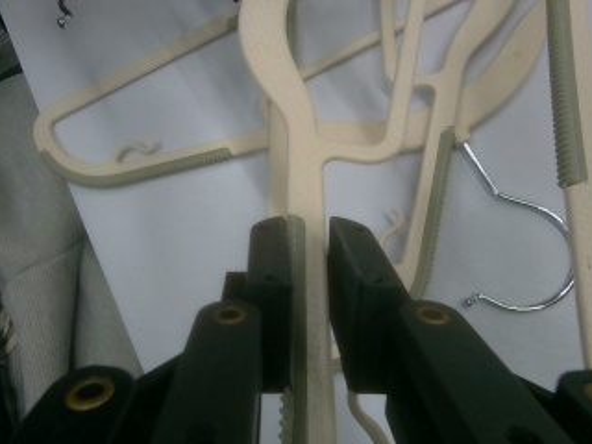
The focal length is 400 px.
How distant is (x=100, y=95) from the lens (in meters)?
0.235

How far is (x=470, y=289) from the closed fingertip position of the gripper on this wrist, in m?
0.100

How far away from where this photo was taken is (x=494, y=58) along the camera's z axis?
0.650 feet

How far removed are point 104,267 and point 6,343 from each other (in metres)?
0.112

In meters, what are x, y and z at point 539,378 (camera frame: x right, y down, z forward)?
(0.096, 0.062, 0.165)

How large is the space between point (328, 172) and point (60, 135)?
165 mm

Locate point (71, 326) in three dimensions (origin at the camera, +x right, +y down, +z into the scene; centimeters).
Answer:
(-15.3, 7.1, 26.3)

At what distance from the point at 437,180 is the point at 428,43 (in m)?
0.076

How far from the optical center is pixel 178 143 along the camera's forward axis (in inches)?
8.58

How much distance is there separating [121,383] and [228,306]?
0.071 feet

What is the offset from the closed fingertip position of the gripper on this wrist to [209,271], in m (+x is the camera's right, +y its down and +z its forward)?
(-0.044, 0.018, 0.085)

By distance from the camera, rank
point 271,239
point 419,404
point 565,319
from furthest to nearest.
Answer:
point 565,319 > point 271,239 > point 419,404

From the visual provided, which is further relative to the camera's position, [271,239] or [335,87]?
[335,87]

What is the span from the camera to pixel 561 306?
170 millimetres

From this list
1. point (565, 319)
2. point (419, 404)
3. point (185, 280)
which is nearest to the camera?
point (419, 404)

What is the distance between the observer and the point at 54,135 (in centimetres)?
23.3

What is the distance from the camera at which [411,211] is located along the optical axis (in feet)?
0.619

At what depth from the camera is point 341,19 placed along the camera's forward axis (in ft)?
0.719

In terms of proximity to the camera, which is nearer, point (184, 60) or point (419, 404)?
point (419, 404)

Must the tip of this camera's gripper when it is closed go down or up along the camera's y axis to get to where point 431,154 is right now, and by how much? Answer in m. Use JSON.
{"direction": "up", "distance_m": 0.038}

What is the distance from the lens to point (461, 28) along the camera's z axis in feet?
0.670

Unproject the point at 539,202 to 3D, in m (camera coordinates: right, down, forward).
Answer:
(0.105, -0.008, 0.181)

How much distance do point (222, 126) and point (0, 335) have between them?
203mm

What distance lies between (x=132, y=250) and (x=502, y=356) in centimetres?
17.9

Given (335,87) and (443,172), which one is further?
(335,87)

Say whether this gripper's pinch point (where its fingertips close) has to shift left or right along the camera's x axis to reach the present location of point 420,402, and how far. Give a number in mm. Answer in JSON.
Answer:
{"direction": "right", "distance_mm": 17}

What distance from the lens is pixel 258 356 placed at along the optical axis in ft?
0.196
